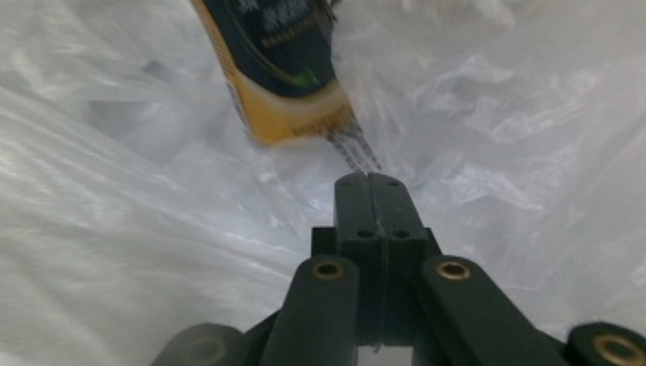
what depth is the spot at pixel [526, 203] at 16.4cm
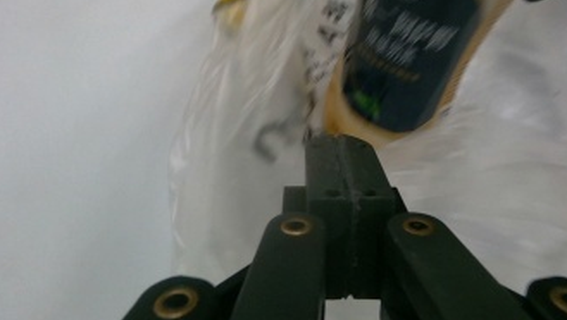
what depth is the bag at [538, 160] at 20.5cm
